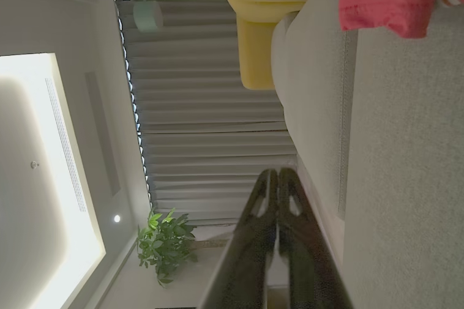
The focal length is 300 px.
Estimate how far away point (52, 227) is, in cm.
276.6
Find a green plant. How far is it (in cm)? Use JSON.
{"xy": [164, 238], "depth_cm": 336.6}
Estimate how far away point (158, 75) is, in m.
3.545
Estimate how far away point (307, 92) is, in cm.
75.0
